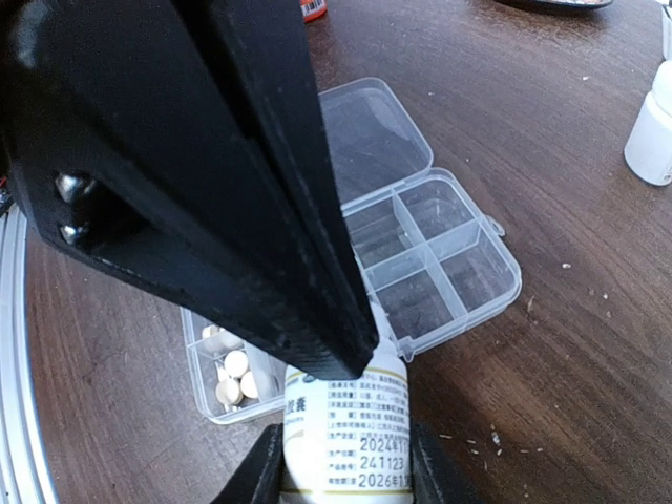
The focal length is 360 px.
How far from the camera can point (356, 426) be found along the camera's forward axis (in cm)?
7.1

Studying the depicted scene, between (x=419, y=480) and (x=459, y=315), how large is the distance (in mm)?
70

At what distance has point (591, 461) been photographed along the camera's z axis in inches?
3.49

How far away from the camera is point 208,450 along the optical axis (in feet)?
0.401

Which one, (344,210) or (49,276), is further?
(49,276)

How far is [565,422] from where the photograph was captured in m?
0.099

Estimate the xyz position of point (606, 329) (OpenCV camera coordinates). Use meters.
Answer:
(0.104, 0.031, 0.111)

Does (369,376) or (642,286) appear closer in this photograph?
(369,376)

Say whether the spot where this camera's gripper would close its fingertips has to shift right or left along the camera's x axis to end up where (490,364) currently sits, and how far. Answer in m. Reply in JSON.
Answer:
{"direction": "right", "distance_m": 0.053}

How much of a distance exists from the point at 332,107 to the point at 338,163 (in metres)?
0.052

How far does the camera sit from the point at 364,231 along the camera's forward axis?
0.158 metres

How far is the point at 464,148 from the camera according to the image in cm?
17.2

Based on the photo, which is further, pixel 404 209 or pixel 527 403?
pixel 404 209

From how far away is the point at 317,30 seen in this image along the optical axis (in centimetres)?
28.1

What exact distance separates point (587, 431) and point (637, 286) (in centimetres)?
6.5

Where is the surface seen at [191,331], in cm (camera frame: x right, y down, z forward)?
(-6.9, 3.7, 15.1)

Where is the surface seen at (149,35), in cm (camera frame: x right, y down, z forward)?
(-2.1, -2.4, 3.1)

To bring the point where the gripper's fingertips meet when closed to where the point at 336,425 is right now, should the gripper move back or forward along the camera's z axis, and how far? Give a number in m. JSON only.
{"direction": "back", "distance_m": 0.021}

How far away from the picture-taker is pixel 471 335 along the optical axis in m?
0.125

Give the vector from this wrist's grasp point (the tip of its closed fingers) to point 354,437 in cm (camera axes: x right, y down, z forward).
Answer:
(0.1, -1.4, -2.2)

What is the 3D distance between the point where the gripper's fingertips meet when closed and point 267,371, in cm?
4.9

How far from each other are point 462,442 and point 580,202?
0.119 meters

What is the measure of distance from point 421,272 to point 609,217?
96 millimetres

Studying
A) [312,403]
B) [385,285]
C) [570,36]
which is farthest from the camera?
[570,36]

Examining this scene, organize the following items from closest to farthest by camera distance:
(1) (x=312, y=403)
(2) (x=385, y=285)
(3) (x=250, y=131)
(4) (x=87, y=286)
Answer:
(3) (x=250, y=131) → (1) (x=312, y=403) → (2) (x=385, y=285) → (4) (x=87, y=286)

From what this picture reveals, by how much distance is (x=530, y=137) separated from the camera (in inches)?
6.55

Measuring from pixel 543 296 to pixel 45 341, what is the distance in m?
0.280
